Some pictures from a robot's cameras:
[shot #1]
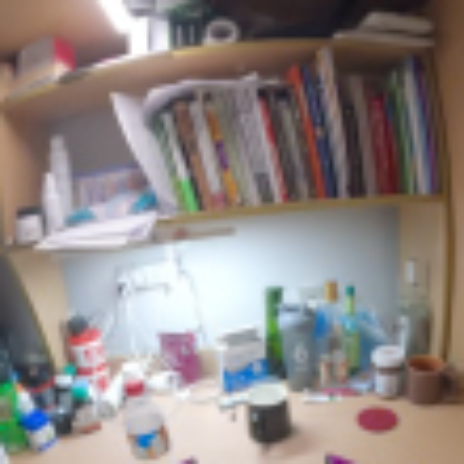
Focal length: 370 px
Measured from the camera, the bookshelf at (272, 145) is 78 centimeters away.
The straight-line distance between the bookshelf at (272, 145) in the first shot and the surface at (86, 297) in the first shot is 74 centimeters.
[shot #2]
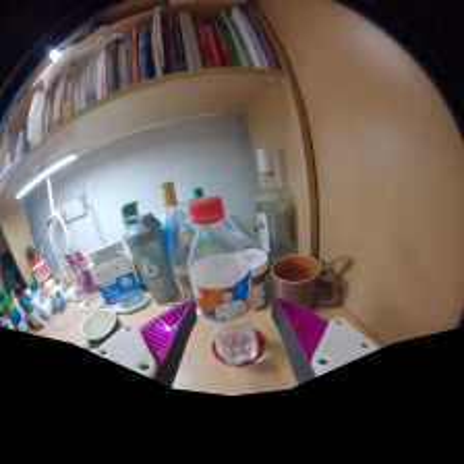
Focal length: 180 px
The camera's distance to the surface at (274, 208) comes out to 39 centimeters.
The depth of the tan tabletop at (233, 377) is 21 centimeters.
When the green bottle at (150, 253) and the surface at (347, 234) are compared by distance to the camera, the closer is the surface at (347, 234).
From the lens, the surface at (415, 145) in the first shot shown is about 75 centimeters away.
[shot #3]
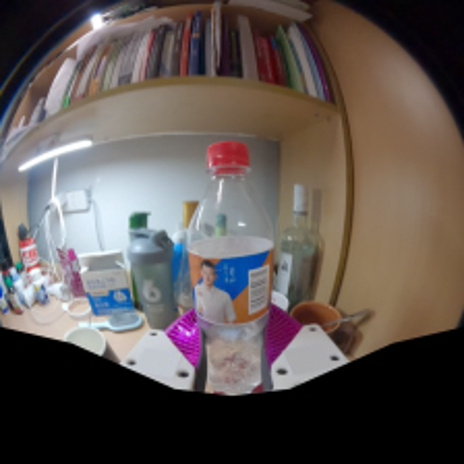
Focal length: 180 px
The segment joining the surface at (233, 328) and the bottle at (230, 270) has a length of 4 centimeters.
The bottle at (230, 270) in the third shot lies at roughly 8 centimeters from the camera.
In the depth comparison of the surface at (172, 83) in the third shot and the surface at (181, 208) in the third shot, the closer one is the surface at (172, 83) in the third shot.
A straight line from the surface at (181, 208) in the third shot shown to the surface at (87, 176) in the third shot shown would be 41 centimeters long.
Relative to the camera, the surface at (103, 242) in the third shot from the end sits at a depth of 66 centimeters.
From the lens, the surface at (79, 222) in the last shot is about 51 centimeters away.
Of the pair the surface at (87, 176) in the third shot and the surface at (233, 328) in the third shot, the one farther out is the surface at (87, 176) in the third shot.
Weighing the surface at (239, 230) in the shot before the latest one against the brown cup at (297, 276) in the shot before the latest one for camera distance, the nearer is the brown cup at (297, 276) in the shot before the latest one.
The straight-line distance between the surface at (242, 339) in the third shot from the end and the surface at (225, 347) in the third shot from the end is 5 centimeters.
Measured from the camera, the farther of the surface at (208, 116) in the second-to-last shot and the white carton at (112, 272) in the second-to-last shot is the surface at (208, 116) in the second-to-last shot.
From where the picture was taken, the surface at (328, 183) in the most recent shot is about 32 centimeters away.
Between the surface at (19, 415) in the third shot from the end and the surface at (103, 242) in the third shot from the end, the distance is 49 centimeters.
